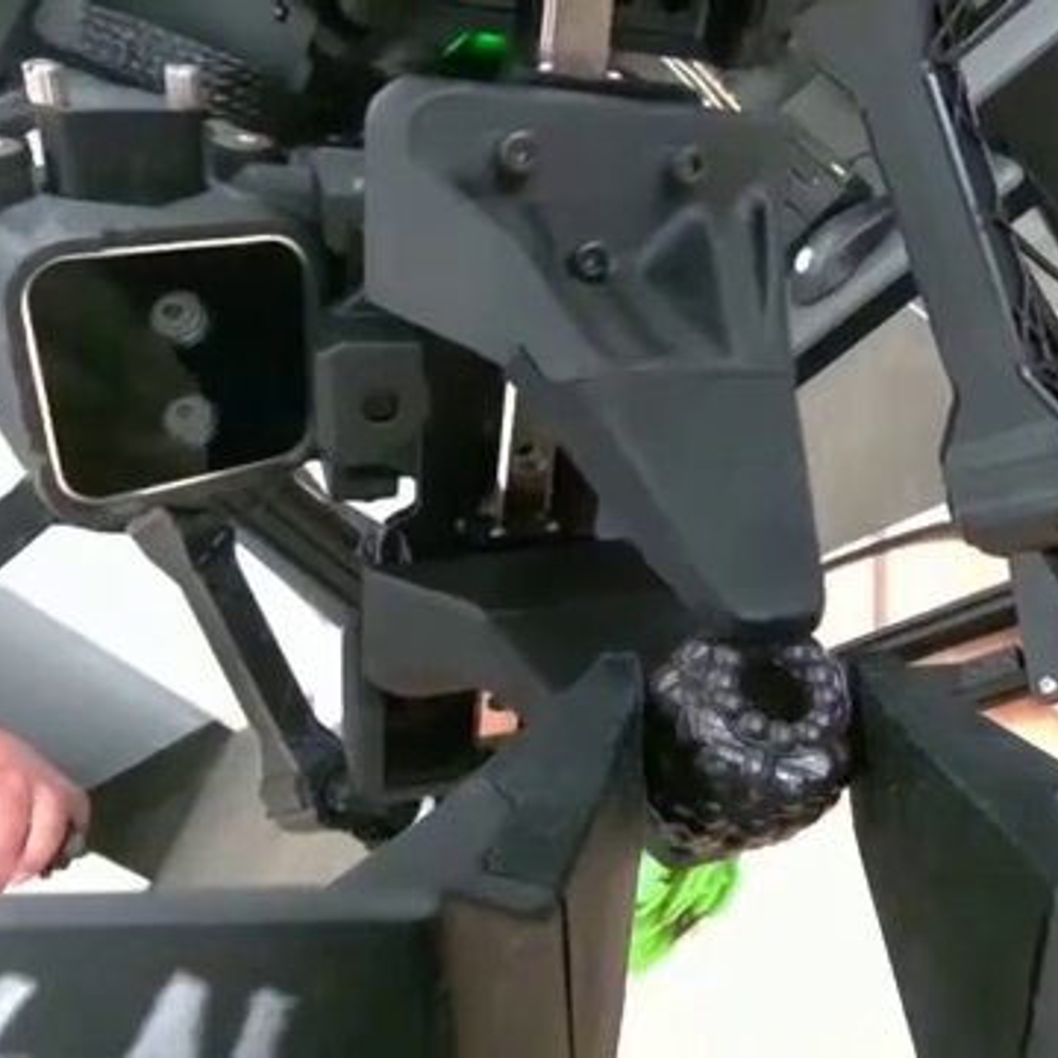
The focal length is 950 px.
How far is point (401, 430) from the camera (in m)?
0.14
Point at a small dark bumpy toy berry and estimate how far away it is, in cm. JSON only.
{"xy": [742, 733], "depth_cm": 9.6}
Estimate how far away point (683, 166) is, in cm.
11.0
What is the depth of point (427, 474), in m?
0.14
